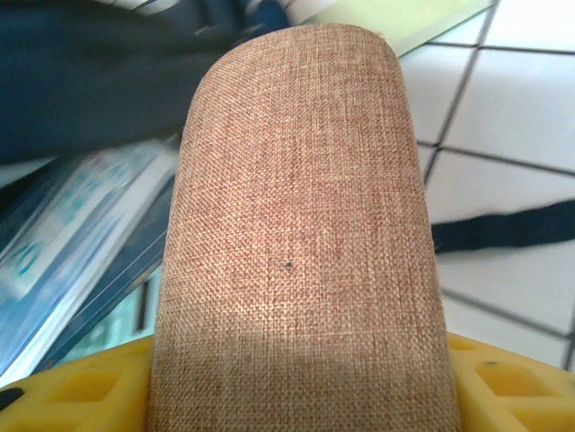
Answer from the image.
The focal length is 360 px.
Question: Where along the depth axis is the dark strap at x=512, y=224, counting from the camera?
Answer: 0.214 metres.

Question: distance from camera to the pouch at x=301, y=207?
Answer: 0.069 metres.

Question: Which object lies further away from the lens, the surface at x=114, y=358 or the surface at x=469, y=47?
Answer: The surface at x=469, y=47.

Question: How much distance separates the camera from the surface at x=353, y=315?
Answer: 0.061 metres.

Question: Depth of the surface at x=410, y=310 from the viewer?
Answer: 0.062 metres.

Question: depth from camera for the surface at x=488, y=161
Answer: 0.239 metres.

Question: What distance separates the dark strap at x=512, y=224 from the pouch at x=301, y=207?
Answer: 0.198 metres.

